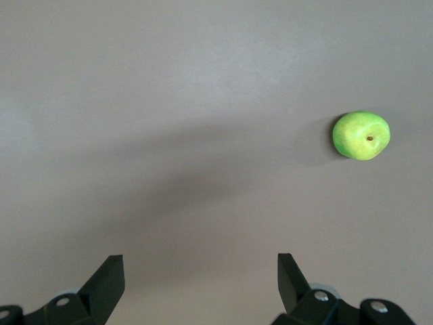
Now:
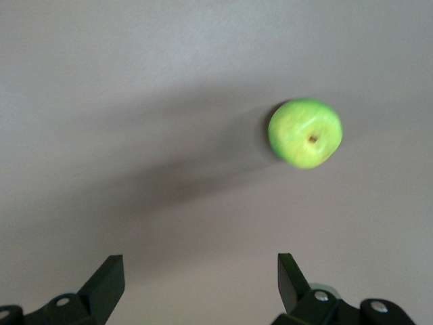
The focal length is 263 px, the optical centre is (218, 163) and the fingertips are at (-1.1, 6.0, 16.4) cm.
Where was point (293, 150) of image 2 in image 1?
[355, 145]
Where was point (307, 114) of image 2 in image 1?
[367, 120]
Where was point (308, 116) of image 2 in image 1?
[367, 121]
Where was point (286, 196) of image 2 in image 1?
[342, 186]
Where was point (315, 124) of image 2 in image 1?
[373, 127]
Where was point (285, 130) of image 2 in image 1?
[351, 131]
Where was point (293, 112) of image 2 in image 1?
[356, 119]
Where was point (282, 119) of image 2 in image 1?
[348, 124]
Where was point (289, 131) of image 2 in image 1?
[353, 132]
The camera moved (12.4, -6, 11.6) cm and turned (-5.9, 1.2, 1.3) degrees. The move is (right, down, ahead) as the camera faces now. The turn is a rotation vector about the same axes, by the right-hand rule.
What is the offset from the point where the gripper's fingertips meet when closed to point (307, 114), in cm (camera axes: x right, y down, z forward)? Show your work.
In image 1: (367, 120)
Lens distortion: small
Without the rotation = (367, 120) rotated by (5.9, -1.2, -1.3) degrees = (362, 89)
Parallax in x = 362 - 307 = 55 px
Pixels from centre = 362 - 218 = 144 px
Depth = (focal length * move right - pixels from centre * move ahead) / parallax = (263 * 12.4 - 144 * 11.6) / 55 = (3261.2 - 1670.4) / 55 = 1590.8 / 55 = 28.9 cm
Right of the camera = (x - centre x) * depth / focal length = (307 - 218) * 28.9 / 263 = 9.8 cm
Down from the camera = (y - centre y) * depth / focal length = (114 - 163) * 28.9 / 263 = -5.4 cm
Offset = (right, down, depth) - fingertips = (9.8, -5.4, 28.9) - (-1.1, 6.0, 16.4) = (10.9, -11.4, 12.5) cm
Would the fingertips close on that exact spot? no
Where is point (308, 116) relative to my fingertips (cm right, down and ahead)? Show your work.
In image 1: (367, 121)
Lens distortion: small
Without the rotation = (367, 121) rotated by (5.9, -1.2, -1.3) degrees = (362, 90)
Parallax in x = 362 - 308 = 54 px
Pixels from centre = 362 - 218 = 144 px
Depth = (focal length * move right - pixels from centre * move ahead) / parallax = (263 * 12.4 - 144 * 11.6) / 54 = (3261.2 - 1670.4) / 54 = 1590.8 / 54 = 29.5 cm
Right of the camera = (x - centre x) * depth / focal length = (308 - 218) * 29.5 / 263 = 10.1 cm
Down from the camera = (y - centre y) * depth / focal length = (116 - 163) * 29.5 / 263 = -5.3 cm
Offset = (right, down, depth) - fingertips = (10.1, -5.3, 29.5) - (-1.1, 6.0, 16.4) = (11.2, -11.3, 13.1) cm
Would the fingertips close on that exact spot? no
